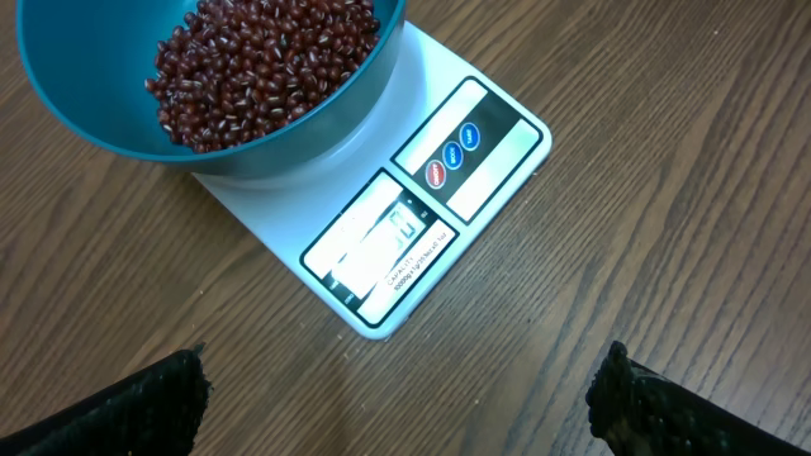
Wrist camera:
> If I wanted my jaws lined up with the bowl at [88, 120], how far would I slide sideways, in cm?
left 12.9 centimetres
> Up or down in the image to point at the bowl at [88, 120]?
up
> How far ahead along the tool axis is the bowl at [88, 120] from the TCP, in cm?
9.7 centimetres
